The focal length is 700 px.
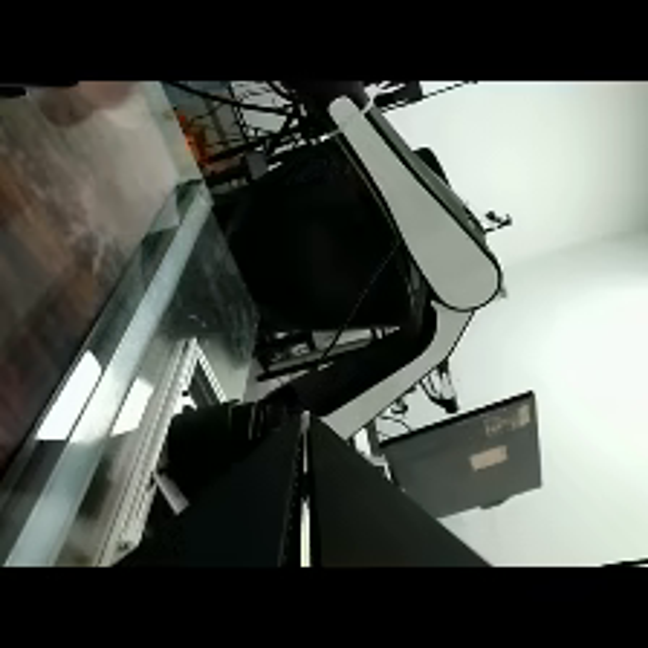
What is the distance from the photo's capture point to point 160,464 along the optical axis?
0.70 metres

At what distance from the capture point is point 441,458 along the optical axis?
1.68 m

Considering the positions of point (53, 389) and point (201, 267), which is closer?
point (53, 389)

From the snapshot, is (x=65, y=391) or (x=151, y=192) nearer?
(x=65, y=391)

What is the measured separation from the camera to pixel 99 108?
0.81m

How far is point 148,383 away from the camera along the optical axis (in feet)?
2.52

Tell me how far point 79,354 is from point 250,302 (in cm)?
60.9

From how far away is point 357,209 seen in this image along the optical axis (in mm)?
1638

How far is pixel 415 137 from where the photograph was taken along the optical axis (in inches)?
179.19

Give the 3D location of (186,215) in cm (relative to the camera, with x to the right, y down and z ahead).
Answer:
(-16.8, -17.5, 101.5)

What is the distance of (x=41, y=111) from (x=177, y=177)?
35.1 cm

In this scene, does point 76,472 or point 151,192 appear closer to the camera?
point 76,472

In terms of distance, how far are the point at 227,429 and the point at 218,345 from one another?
32.5 cm

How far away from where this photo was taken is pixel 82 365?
0.65 metres

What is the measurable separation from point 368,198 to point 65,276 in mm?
1072

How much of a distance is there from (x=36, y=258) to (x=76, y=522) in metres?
0.23

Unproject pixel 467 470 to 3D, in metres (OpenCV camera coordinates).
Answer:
(0.421, 0.345, 1.773)

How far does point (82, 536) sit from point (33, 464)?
0.08 meters

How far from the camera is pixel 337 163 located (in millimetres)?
1628

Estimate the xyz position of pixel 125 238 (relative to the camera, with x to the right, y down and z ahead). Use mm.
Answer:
(-203, -112, 803)

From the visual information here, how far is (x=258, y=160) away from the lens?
200.8 cm
